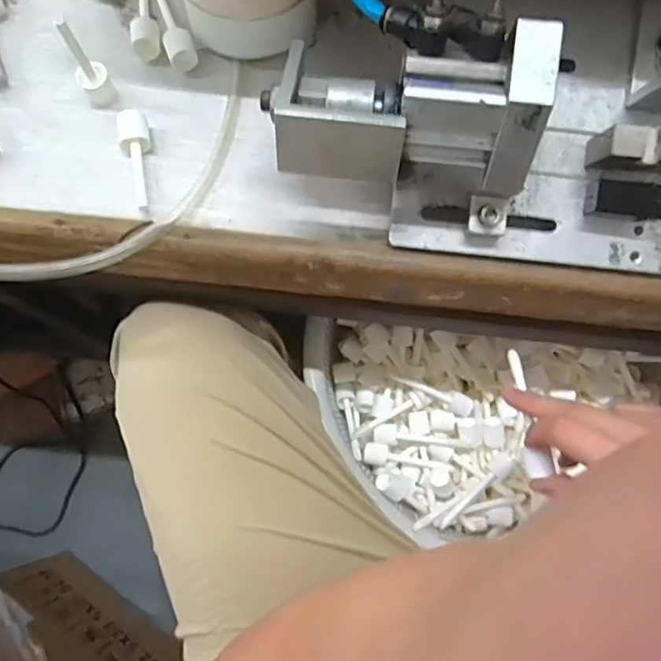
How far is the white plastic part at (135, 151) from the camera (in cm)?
33.9
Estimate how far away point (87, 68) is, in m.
0.325
